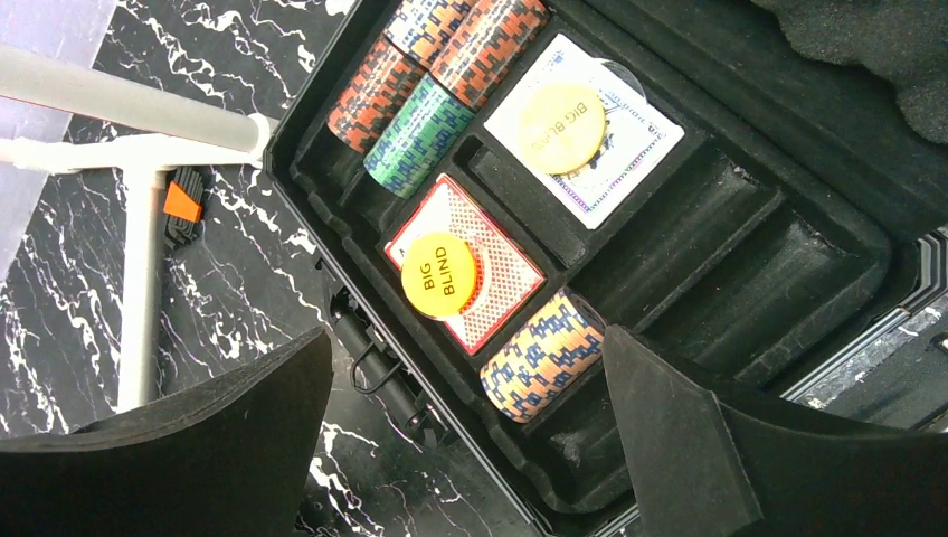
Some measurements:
range to the round yellow sticker at <439, 269> from gripper tips	0.133m
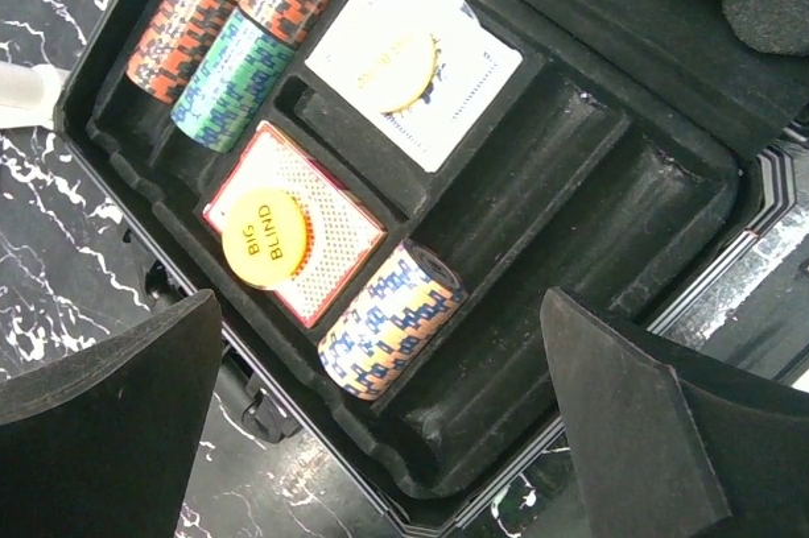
range to the round yellow sticker at <267, 234> from gripper tips	0.147m
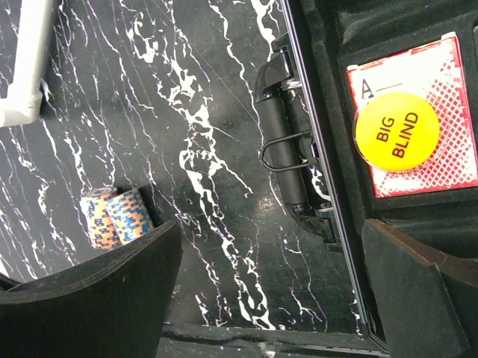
range to the yellow button at <396, 137> from gripper tips	0.100m
